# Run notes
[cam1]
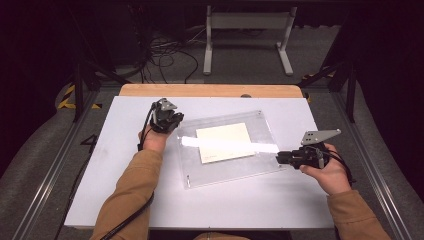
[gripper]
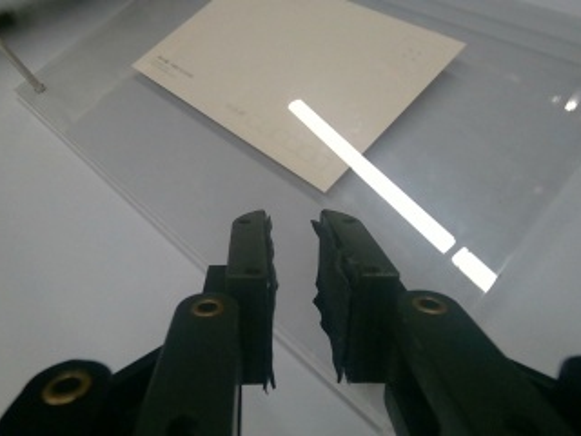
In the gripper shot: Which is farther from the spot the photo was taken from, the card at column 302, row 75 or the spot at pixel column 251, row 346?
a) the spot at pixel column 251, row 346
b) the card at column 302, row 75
b)

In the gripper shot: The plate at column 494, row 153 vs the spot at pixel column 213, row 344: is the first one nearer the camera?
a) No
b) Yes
a)

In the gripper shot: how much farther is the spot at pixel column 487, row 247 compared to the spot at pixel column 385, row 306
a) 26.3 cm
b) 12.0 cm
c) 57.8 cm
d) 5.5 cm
b)

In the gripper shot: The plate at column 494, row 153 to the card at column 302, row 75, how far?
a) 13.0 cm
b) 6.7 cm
a)

